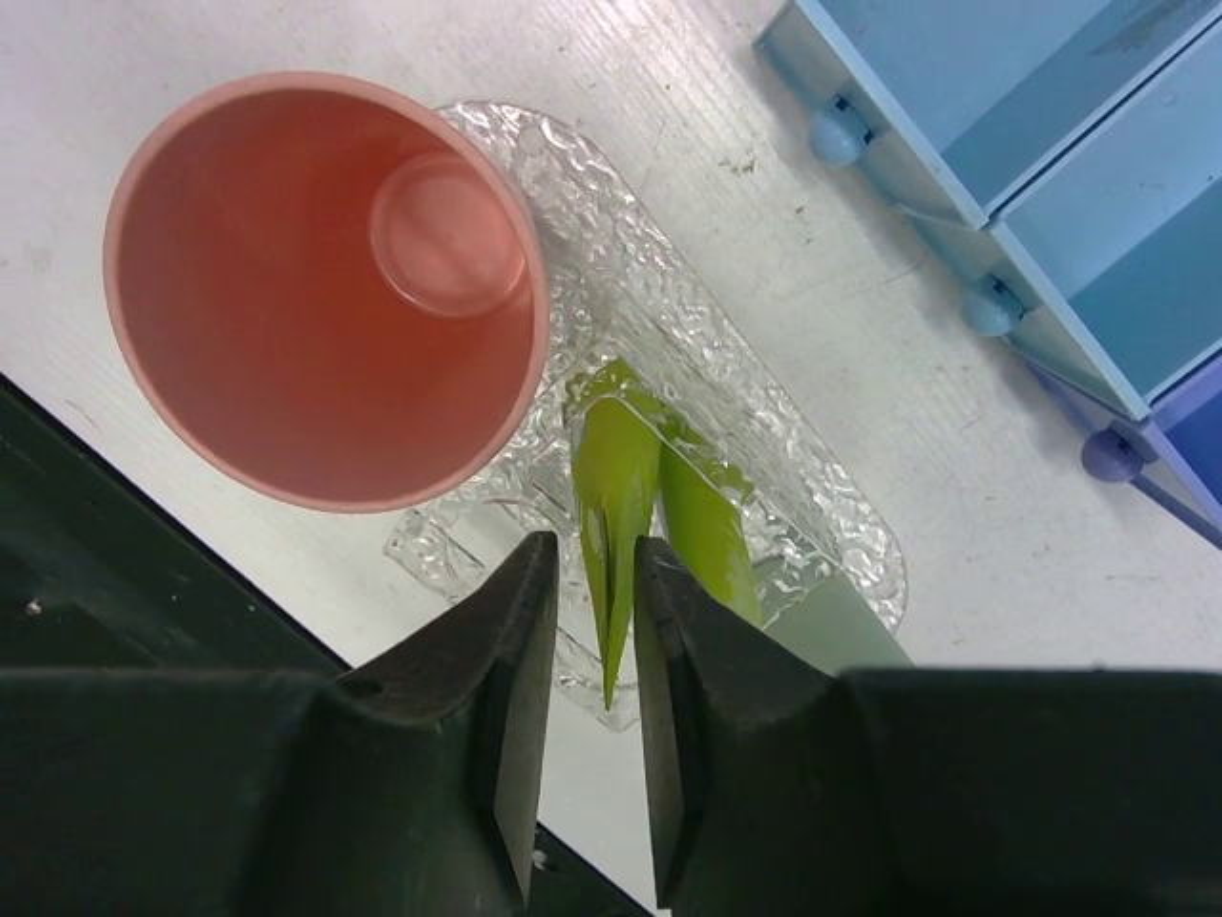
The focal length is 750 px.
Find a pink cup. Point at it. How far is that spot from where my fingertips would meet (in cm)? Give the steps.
Where the fingertips would meet: at (592, 550), depth ~ 14.9 cm
Pink cup: at (329, 277), depth ~ 23.3 cm
Forward = object depth - fingertip depth = 23.3 - 14.9 = 8.4 cm
Right of the fingertips ~ -8.3 cm
Down from the fingertips ~ -7.4 cm
Distance = sqrt(forward**2 + right**2 + down**2) = sqrt(8.4**2 + (-8.3)**2 + (-7.4)**2) = 13.9 cm
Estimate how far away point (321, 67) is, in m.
0.248
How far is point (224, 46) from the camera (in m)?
0.246
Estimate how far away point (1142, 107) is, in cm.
24.5
